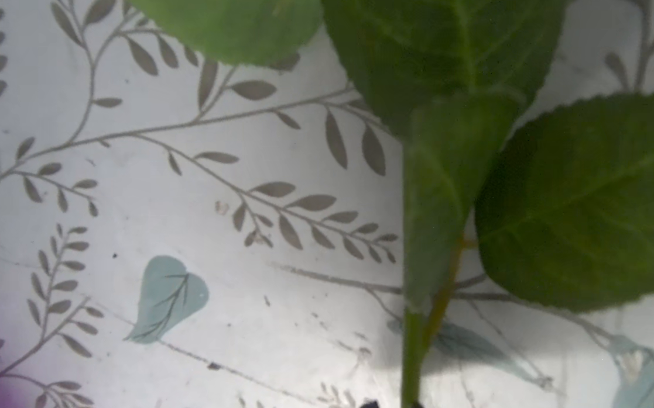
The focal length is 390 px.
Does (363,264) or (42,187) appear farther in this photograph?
(42,187)

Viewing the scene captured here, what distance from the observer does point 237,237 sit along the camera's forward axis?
108mm

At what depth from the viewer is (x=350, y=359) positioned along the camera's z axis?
0.352ft

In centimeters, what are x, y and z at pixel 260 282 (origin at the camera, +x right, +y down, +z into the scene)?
(-1.6, 1.9, 10.9)

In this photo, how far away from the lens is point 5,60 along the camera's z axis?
114mm

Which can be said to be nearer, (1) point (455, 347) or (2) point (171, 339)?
(1) point (455, 347)

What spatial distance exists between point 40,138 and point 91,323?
0.167ft

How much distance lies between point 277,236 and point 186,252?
0.03m

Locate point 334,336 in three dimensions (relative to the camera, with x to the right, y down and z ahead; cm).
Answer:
(0.3, 3.3, 10.7)

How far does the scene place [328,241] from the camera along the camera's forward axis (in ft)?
0.33

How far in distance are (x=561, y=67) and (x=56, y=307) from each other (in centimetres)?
14.9

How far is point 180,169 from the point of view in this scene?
10.7cm

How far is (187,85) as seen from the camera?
101 millimetres

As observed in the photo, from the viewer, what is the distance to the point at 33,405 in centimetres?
14.5

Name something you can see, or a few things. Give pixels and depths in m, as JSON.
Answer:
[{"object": "leaves", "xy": [624, 200], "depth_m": 0.056}]

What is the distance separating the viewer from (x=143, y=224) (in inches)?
4.53

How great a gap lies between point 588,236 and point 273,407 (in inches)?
3.80
